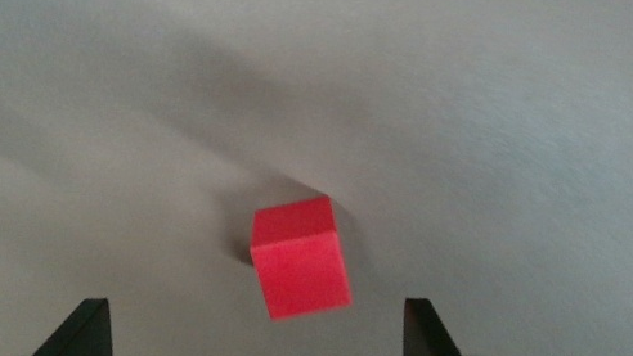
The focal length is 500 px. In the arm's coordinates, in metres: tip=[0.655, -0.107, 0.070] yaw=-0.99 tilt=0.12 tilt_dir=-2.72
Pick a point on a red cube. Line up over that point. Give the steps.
Red cube: at (295, 240)
Going straight down, the gripper lands at: (262, 297)
Gap right in the image ≈ 0.013 m
Gap up in the image ≈ 0.023 m
Image right, in the arm's axes = (cos(yaw), sin(yaw)) = (cos(-0.99), sin(-0.99)) = (0.549, -0.836)
Image up, in the arm's axes = (-sin(yaw), cos(yaw)) = (0.836, 0.549)
Move = gap right × image right + gap up × image up = 0.013 × (0.549, -0.836) + 0.023 × (0.836, 0.549) = (0.026, 0.002) m
Target = tip + move = (0.655, -0.107) + (0.026, 0.002) = (0.681, -0.105) m
Distance to move = √(0.026² + 0.002²) = 0.026 m
Already lined up (within 0.02 m)? 0.026 ≥ 0.02, so no
